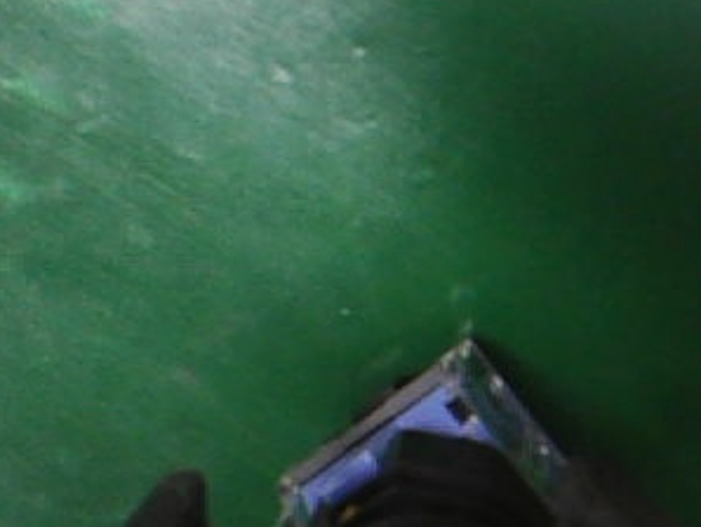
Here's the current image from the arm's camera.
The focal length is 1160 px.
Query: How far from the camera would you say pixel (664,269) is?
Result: About 15 cm.
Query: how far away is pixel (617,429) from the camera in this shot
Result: Close to 16 cm.
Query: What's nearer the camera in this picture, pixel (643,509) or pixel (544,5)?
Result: Closer: pixel (643,509)
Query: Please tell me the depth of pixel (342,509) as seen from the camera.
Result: Its depth is about 13 cm.
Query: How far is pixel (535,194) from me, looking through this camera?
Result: About 15 cm from the camera.
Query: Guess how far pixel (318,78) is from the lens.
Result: Roughly 15 cm from the viewpoint.
